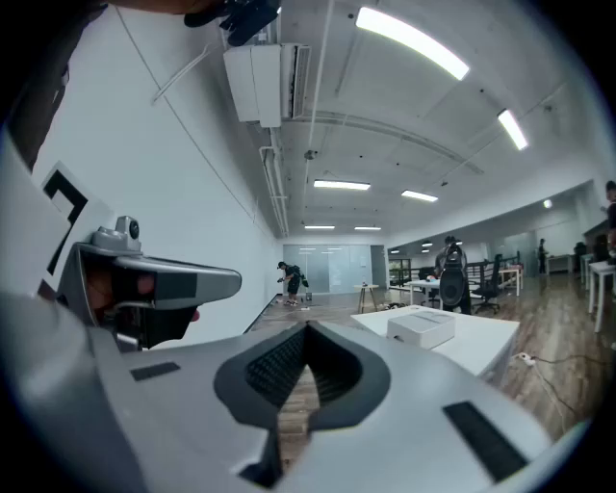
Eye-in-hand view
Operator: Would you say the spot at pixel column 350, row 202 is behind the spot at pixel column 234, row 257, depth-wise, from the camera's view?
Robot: yes
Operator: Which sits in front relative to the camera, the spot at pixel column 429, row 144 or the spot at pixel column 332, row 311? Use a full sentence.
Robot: In this photo, of the spot at pixel column 429, row 144 and the spot at pixel column 332, row 311, the one closer to the camera is the spot at pixel column 429, row 144.
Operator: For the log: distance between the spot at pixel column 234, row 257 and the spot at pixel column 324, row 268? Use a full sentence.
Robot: distance from the spot at pixel column 234, row 257 to the spot at pixel column 324, row 268 is roughly 4.53 m
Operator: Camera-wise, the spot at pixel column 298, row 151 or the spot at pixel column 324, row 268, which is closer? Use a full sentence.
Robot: In the depth comparison of the spot at pixel column 298, row 151 and the spot at pixel column 324, row 268, the closer one is the spot at pixel column 298, row 151.
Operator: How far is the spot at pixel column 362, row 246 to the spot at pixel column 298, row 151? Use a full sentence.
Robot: The actual distance between the spot at pixel column 362, row 246 and the spot at pixel column 298, row 151 is close to 4.73 m.
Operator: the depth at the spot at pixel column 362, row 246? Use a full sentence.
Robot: The distance from the camera to the spot at pixel column 362, row 246 is 6.22 m.
